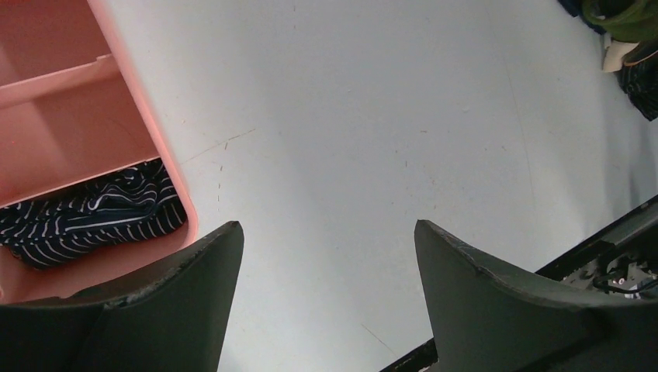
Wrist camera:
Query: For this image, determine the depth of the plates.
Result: I'd need a view that shows the plates, and this one doesn't.
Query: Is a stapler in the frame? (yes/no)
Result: no
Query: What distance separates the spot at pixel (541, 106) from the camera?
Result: Depth: 386 mm.
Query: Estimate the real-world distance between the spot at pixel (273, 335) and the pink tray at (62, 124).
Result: I get 257 mm.
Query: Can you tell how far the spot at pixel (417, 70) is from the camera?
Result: 326 mm.
